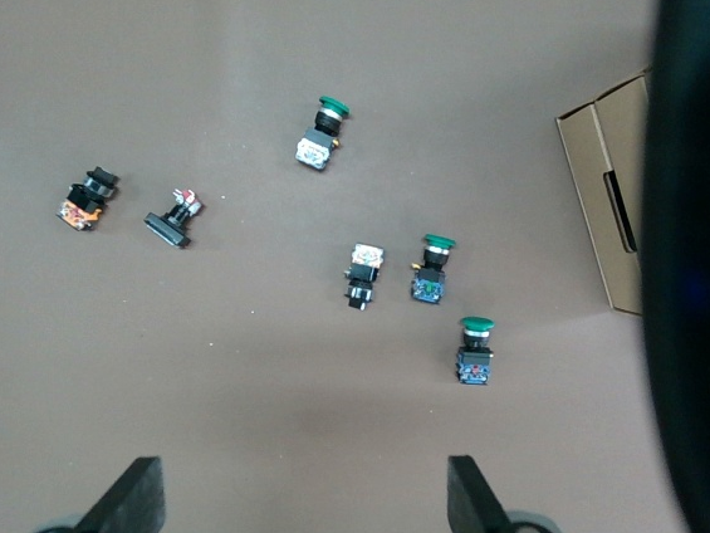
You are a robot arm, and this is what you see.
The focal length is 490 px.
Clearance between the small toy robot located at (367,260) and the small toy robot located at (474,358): 4.3 inches
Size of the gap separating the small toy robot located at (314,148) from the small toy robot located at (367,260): 3.8 inches
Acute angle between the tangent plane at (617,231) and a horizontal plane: 90 deg
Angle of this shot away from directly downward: 3 deg
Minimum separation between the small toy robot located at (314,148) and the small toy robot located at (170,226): 5.0 inches
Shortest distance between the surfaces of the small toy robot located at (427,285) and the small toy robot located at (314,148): 5.6 inches
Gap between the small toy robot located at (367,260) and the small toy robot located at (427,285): 1.5 inches
